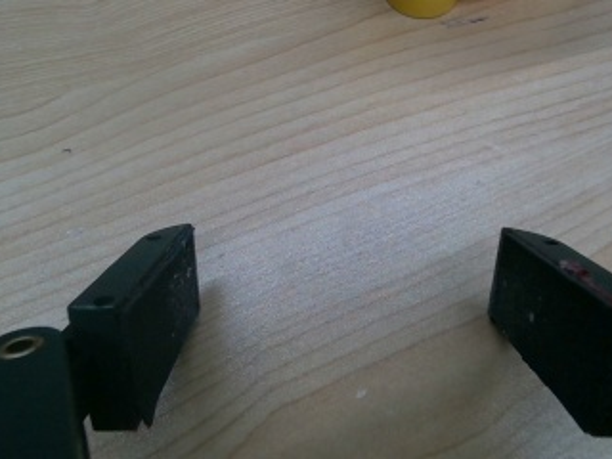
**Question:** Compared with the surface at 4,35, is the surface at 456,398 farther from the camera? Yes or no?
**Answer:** no

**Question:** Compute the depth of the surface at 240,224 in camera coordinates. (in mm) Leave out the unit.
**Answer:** 115

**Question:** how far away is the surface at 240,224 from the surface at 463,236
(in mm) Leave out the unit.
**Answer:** 62

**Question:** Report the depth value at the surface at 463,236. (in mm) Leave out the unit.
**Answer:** 114

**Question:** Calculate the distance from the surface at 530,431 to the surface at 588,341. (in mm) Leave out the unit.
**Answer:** 37

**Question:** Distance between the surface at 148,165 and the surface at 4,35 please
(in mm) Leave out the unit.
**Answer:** 89

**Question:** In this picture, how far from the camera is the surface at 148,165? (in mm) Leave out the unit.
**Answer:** 124

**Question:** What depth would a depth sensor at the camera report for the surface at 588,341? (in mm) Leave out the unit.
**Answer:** 66

